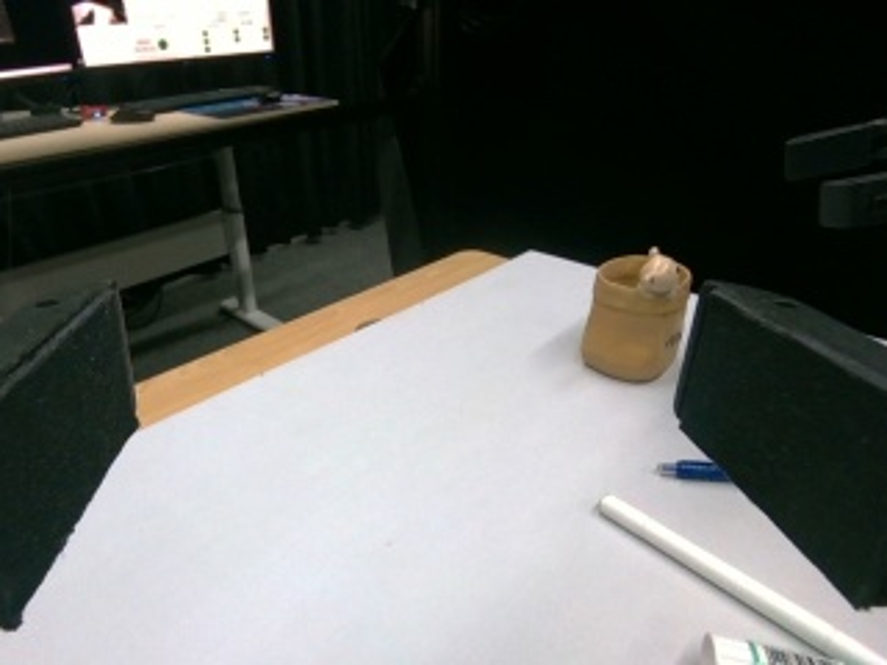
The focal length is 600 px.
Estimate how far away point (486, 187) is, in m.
1.463
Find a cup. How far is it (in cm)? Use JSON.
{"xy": [638, 317], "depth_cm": 45.4}
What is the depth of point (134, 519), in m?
0.370
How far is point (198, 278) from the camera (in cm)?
250.3
